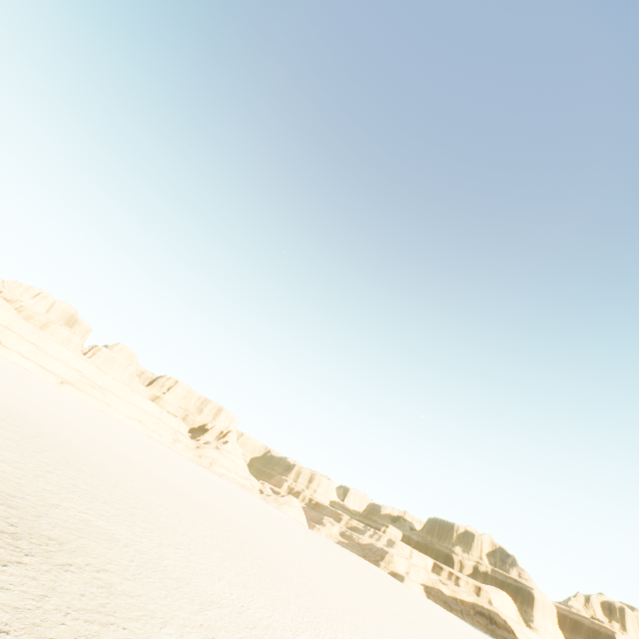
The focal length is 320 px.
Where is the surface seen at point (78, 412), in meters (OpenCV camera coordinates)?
(-32.69, 12.66, 43.31)

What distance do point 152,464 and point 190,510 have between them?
51.4 ft

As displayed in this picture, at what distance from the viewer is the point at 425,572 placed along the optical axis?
7500 centimetres

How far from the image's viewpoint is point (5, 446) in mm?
12141

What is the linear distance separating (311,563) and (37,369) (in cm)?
7445

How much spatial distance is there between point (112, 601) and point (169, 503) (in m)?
14.1

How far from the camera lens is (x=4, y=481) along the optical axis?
9.08 meters

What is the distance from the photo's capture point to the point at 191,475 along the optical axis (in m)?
46.4

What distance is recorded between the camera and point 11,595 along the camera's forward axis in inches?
201

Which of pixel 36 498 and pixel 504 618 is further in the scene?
pixel 504 618

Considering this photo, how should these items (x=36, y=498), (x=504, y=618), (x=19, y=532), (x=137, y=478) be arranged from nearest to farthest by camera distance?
1. (x=19, y=532)
2. (x=36, y=498)
3. (x=137, y=478)
4. (x=504, y=618)

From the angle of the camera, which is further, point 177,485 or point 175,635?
point 177,485

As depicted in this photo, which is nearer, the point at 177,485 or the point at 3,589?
the point at 3,589

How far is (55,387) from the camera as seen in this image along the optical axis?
2517 inches

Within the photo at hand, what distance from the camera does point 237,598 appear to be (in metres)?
10.3

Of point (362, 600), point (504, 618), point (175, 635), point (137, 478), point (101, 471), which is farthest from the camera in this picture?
point (504, 618)

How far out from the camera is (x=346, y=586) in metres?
26.2

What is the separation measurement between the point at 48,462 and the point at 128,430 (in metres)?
61.6

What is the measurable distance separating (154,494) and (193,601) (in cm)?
1264

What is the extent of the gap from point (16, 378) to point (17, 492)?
4445 cm

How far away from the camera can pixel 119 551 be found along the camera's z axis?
8836 millimetres

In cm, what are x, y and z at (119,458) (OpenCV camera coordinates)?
(-1544, 1074, 2464)

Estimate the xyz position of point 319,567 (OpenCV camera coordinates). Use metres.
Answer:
(-0.04, 21.60, 27.81)
